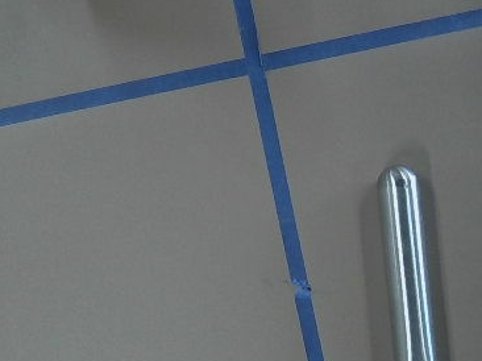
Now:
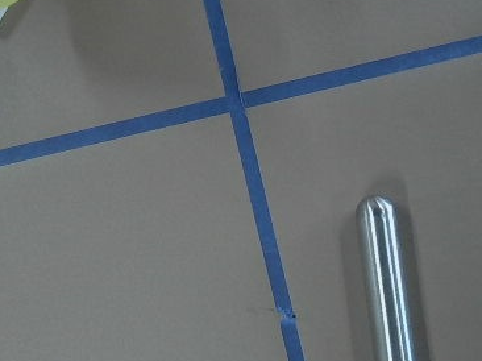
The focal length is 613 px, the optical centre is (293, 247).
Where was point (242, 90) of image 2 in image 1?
[263, 51]
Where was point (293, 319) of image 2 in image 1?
[308, 292]
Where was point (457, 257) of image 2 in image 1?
[480, 232]
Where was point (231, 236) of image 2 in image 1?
[246, 204]
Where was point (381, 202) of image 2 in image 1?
[404, 172]
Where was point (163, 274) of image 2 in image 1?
[176, 242]
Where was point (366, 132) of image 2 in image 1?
[390, 99]
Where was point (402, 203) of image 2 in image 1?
[425, 174]
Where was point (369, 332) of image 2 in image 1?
[386, 307]
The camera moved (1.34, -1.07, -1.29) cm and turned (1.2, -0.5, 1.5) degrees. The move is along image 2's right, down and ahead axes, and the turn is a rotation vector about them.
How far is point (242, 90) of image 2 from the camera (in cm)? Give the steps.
Same point in image 1: (263, 51)
Lens distortion: small
Corrected for the turn = (263, 51) rotated by (-1.2, 0.5, -1.5) degrees = (264, 66)
Shift in y = 66 - 90 = -24 px
Pixels from centre = 66 - 247 = -181 px
Depth = (focal length * move down - pixels from centre * move ahead) / shift = (613 * (-1.07) - (-181) * (-1.29)) / (-24) = (-655.91 - 233.49) / (-24) = -889.4 / (-24) = 37.1 cm
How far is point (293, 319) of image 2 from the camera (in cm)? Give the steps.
Same point in image 1: (308, 292)
Lens distortion: small
Corrected for the turn = (308, 292) rotated by (-1.2, 0.5, -1.5) degrees = (315, 304)
Shift in x = 315 - 293 = 22 px
Pixels from centre = 315 - 293 = 22 px
Depth = (focal length * move right - pixels from centre * move ahead) / shift = (613 * 1.34 - 22 * (-1.29)) / 22 = (821.42 - (-28.38)) / 22 = 849.8 / 22 = 38.6 cm
